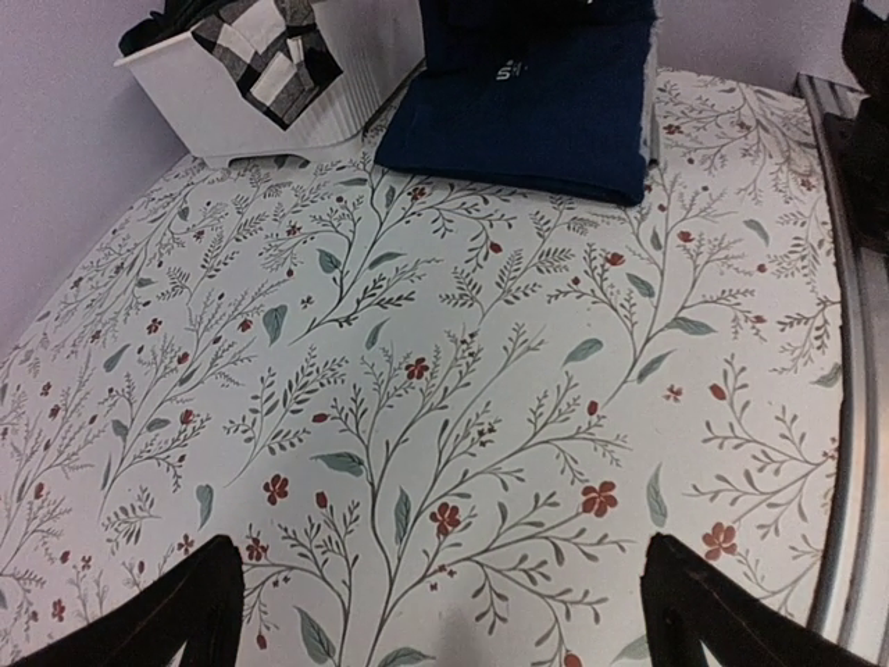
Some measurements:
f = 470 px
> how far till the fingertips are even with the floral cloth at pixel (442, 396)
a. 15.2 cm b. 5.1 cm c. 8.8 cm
a
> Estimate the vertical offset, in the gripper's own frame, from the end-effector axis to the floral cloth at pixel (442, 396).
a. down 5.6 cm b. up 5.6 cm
a
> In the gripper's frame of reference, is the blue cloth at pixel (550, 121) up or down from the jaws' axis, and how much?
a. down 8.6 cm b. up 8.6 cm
b
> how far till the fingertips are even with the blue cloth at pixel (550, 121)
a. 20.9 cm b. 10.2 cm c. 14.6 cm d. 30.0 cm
d
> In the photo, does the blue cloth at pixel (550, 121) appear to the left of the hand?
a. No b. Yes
a
